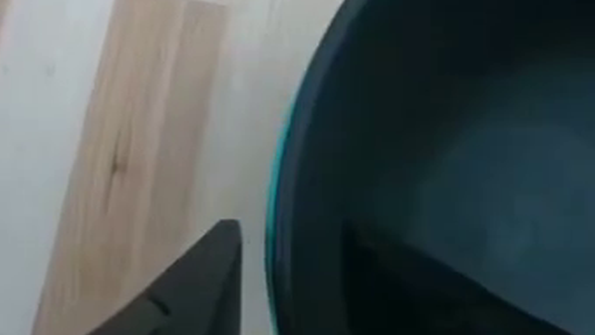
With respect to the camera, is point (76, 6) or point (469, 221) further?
point (76, 6)

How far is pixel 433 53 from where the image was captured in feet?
0.42

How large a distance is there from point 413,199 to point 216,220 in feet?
0.21

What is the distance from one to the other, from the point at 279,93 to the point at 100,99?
0.06m

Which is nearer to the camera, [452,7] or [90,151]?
[452,7]

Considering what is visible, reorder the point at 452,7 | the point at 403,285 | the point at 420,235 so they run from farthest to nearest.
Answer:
1. the point at 420,235
2. the point at 452,7
3. the point at 403,285

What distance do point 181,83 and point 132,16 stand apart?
0.091 ft

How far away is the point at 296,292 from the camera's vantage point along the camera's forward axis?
9.3 cm

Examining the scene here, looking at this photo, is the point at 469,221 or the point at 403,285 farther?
the point at 469,221

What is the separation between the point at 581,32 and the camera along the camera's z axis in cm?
14.2

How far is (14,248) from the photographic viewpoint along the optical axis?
17.1 centimetres

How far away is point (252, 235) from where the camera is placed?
181 mm

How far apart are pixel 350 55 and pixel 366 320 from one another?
4.5 cm

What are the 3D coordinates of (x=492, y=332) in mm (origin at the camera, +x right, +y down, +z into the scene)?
(22, 19, 68)

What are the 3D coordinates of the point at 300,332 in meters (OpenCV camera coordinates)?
(0.000, 0.026, 0.092)

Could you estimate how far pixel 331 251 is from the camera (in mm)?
113

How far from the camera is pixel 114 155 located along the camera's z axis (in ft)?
0.58

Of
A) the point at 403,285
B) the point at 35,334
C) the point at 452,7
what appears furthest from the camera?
the point at 35,334

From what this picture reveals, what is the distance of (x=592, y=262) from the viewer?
15.4cm

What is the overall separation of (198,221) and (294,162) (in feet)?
0.31

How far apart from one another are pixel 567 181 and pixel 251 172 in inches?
3.49

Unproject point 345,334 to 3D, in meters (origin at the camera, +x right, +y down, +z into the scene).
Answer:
(0.008, 0.030, 0.105)

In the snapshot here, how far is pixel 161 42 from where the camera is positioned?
0.18 m
